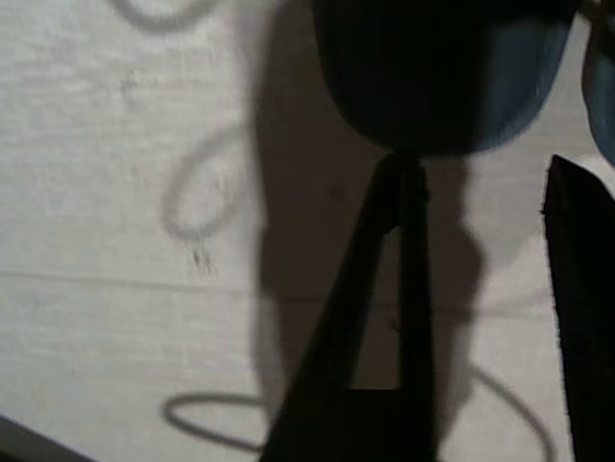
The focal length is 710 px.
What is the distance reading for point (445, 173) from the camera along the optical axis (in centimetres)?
26.6

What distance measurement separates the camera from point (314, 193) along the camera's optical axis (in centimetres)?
28.2

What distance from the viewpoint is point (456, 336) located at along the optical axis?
1.079ft

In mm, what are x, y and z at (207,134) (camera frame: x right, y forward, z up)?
(-35, 269, 36)

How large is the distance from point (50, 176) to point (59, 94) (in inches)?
1.58

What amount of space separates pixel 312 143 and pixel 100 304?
5.53 inches

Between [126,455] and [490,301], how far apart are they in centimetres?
24.2

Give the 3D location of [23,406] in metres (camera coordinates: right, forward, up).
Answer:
(-0.147, 0.411, -0.092)

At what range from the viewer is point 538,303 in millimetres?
306

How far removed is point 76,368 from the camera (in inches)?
15.03

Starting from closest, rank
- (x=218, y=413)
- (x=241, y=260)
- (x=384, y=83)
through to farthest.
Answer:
(x=384, y=83)
(x=241, y=260)
(x=218, y=413)

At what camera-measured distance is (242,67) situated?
247 mm

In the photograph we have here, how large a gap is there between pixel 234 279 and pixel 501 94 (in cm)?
15.0

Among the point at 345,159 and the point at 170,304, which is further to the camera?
the point at 170,304

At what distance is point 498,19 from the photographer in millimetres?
209

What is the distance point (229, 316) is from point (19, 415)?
0.155m

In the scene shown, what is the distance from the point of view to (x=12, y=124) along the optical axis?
0.279 m

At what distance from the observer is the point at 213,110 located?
0.261 m

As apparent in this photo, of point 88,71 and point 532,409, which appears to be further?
point 532,409

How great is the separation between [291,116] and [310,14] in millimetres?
41

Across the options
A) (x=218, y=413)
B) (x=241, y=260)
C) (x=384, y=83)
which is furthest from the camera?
(x=218, y=413)

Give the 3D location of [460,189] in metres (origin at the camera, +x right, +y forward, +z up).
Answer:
(0.060, 0.269, 0.016)
